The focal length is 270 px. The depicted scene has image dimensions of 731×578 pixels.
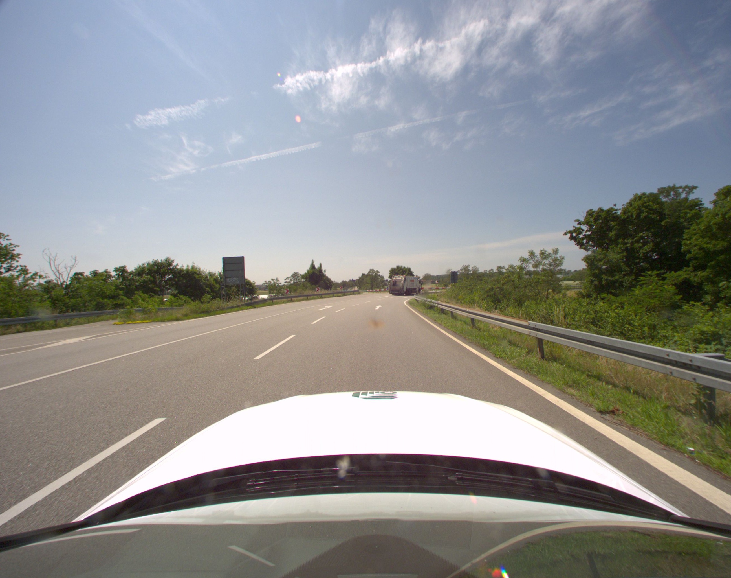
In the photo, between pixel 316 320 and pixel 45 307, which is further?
pixel 45 307

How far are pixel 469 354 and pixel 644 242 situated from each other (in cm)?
4235

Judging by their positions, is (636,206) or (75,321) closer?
(75,321)

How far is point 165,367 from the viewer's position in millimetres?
5430

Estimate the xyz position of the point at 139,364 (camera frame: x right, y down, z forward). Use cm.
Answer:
(-485, 159, 574)

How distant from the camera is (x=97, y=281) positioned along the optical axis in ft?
74.5

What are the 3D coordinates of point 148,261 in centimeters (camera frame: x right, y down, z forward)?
(-2856, -327, 3515)

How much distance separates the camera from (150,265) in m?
34.6

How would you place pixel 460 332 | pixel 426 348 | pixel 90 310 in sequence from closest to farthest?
pixel 426 348, pixel 460 332, pixel 90 310

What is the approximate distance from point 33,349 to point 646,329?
1780 centimetres

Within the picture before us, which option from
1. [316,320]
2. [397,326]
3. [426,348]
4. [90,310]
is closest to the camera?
[426,348]

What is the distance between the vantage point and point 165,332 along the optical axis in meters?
10.6

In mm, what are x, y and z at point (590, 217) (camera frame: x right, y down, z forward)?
(29775, -9367, 37036)

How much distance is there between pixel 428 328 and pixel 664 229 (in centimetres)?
4201

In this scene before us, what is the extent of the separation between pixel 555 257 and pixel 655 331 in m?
10.5

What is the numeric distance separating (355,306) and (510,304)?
12234 mm

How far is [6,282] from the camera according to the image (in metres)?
18.2

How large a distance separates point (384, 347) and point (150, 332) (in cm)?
992

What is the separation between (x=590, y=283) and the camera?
34.2m

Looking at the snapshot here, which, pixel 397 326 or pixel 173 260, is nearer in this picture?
pixel 397 326

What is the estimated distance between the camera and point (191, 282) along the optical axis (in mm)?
37991

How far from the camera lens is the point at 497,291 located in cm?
1800

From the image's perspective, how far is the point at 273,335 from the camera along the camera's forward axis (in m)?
9.20
